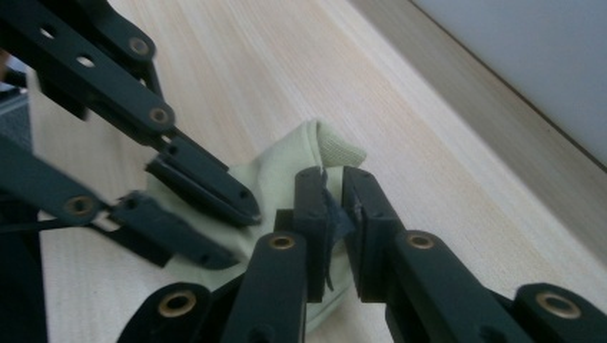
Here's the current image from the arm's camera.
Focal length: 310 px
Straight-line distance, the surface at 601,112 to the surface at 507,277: 0.07 meters.
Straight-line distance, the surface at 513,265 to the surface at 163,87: 0.20 meters.
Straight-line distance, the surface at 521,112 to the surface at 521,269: 0.08 meters.
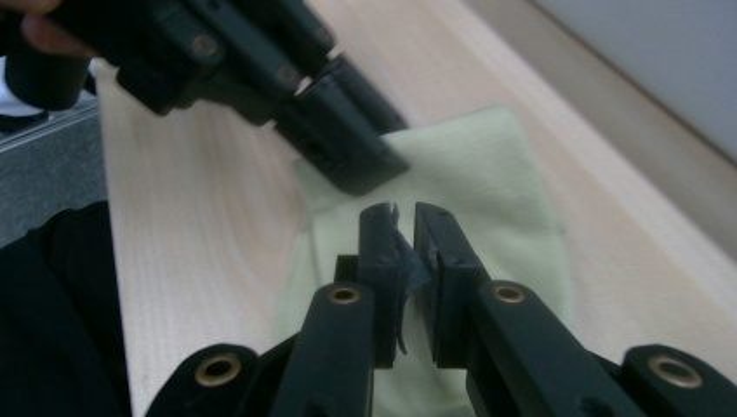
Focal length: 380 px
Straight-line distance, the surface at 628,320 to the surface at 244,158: 0.16 meters.
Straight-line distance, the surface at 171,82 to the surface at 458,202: 0.08 meters.
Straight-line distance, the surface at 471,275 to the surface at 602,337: 0.09 meters.
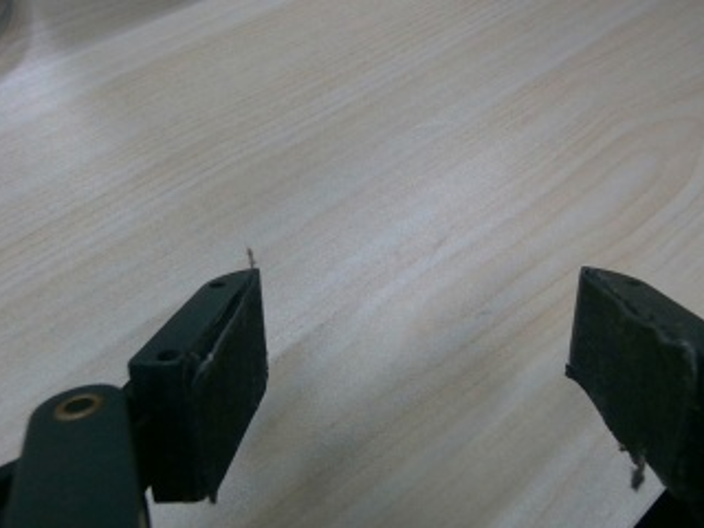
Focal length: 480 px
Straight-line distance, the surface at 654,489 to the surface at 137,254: 0.14 meters.
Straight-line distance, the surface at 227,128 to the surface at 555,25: 0.13 meters.
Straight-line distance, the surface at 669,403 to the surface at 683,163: 0.12 meters.
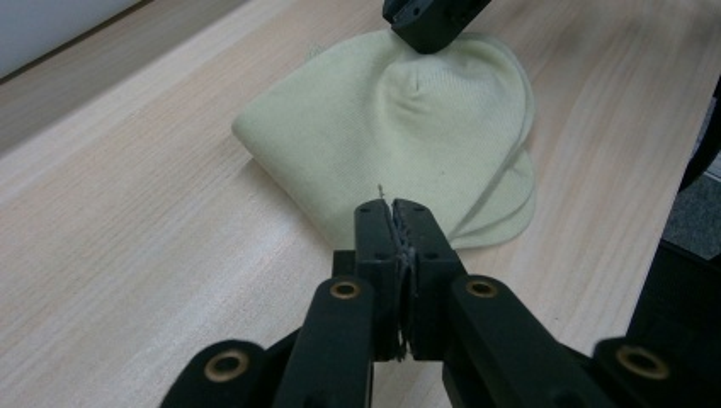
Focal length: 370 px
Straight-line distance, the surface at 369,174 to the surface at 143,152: 0.09 meters.
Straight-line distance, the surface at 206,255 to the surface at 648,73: 0.22 meters.
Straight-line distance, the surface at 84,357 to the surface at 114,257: 0.03 meters.
